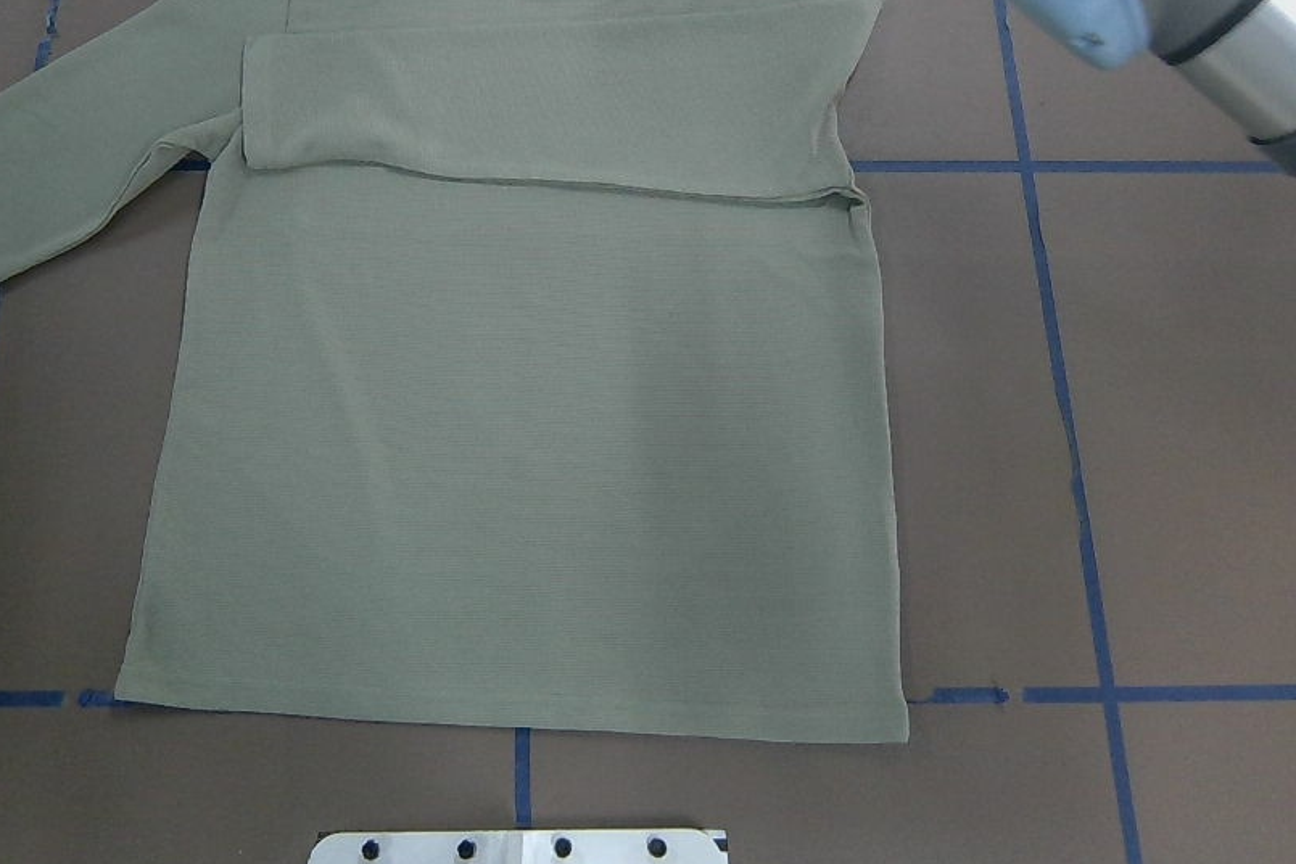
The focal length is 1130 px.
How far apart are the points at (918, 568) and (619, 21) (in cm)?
49.2
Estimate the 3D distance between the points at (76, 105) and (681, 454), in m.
0.559
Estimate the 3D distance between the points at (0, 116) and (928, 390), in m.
0.755
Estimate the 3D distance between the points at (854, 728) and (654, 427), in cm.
24.1
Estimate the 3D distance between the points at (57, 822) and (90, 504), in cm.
20.6
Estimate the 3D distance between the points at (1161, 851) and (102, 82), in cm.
95.4
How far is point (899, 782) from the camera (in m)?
0.741
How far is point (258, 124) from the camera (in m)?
0.897
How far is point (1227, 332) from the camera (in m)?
0.855
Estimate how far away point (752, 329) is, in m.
0.852
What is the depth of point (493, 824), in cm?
72.4
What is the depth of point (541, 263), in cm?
86.6
